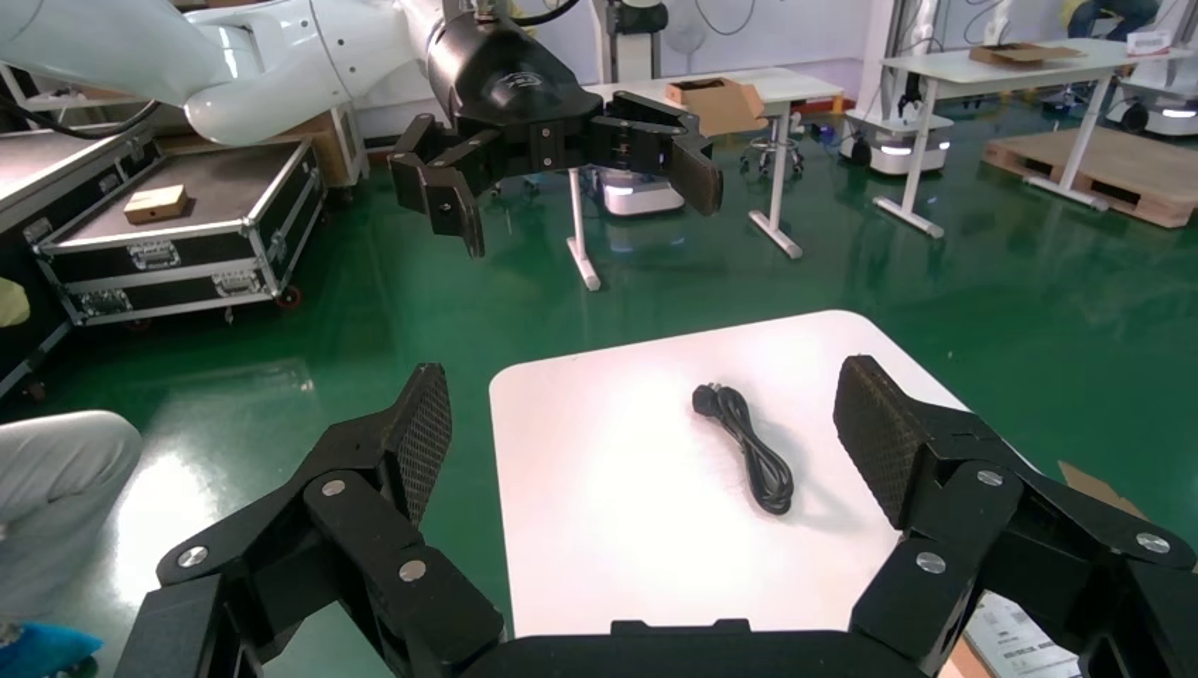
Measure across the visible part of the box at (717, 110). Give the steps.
True size ~ 22.2 cm
Edges: (713, 78), (720, 133)
Apparent size = sqrt((720 - 713)**2 + (133 - 78)**2) = 55 px
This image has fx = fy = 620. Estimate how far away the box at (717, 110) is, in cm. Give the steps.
Depth = focal length * true size / apparent size = 620 * 22.2 / 55 = 250.3 cm
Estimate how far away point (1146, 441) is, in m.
1.747
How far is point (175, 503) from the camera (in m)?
1.724
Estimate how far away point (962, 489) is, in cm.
9.5
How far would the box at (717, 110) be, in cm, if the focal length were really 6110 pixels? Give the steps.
Depth = focal length * true size / apparent size = 6110 * 22.2 / 55 = 2466.2 cm
